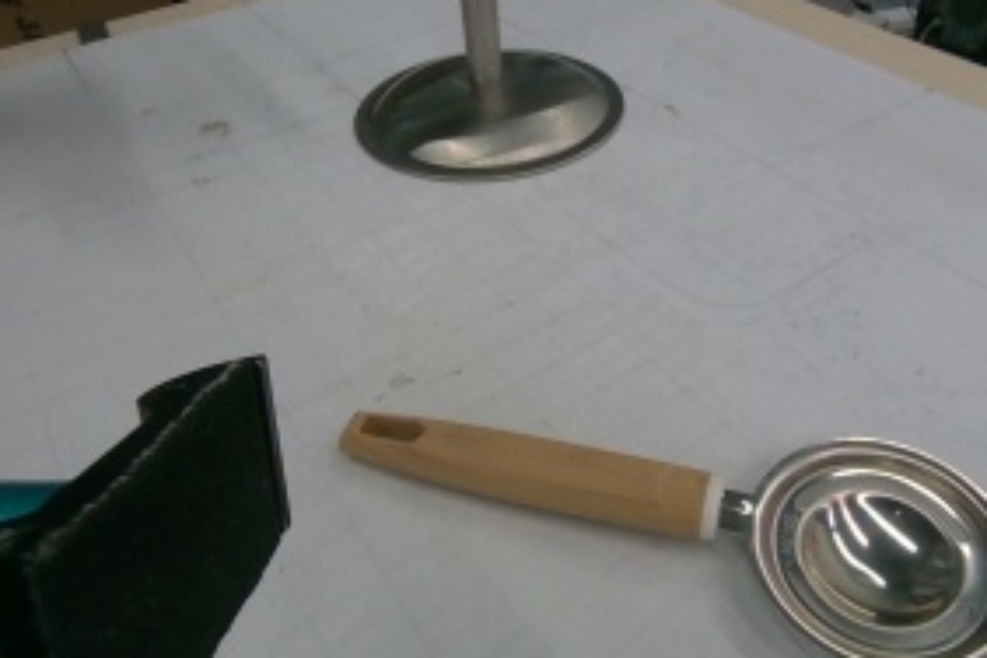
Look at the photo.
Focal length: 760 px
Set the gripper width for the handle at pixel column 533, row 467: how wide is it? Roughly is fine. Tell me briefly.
The real-world width of the handle at pixel column 533, row 467 is close to 2 centimeters.

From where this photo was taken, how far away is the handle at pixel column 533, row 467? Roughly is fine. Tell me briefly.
The handle at pixel column 533, row 467 lies at roughly 23 centimeters from the camera.

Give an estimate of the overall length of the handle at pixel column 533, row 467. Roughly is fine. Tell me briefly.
The actual length of the handle at pixel column 533, row 467 is close to 13 centimeters.

